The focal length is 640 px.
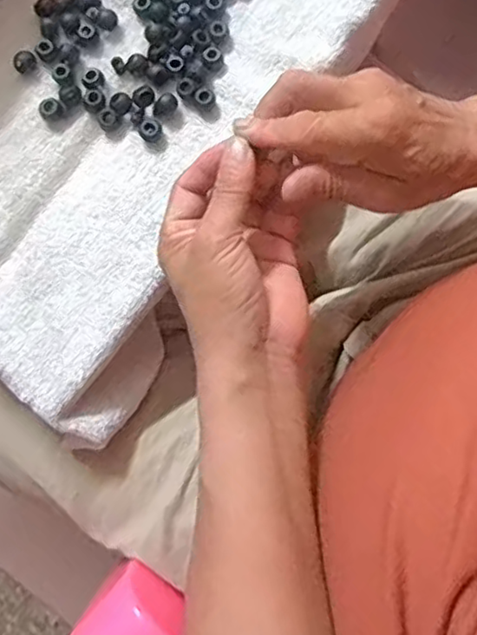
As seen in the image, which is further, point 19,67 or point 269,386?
point 19,67

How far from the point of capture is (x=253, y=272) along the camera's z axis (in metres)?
0.346

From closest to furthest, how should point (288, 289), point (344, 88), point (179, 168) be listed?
point (344, 88), point (288, 289), point (179, 168)

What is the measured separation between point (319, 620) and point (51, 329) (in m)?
0.220

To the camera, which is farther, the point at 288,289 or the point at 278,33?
the point at 278,33

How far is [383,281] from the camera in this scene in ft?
1.498

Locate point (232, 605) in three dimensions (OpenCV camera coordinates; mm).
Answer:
(-2, 133, 332)

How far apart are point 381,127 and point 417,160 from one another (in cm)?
3.0

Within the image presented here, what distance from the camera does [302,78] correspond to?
33.9 cm

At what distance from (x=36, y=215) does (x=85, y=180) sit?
0.127 ft

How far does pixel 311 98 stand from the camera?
33.8 centimetres

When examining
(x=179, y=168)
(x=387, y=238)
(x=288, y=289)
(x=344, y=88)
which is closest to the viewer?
(x=344, y=88)

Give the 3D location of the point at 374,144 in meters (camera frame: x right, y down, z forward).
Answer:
(0.072, -0.091, 0.328)

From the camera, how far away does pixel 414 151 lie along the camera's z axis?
333 mm

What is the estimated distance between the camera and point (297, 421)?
35.7 centimetres

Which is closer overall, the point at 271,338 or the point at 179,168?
the point at 271,338

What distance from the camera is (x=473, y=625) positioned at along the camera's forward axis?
0.281 metres

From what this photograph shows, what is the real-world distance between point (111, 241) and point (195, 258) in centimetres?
9.9

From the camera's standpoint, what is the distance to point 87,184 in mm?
423

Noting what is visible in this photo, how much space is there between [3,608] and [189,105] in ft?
2.331

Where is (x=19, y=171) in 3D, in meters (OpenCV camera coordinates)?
(-0.148, -0.099, 0.427)

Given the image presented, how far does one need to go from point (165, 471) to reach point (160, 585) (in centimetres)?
6.5

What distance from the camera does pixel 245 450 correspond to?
343 mm
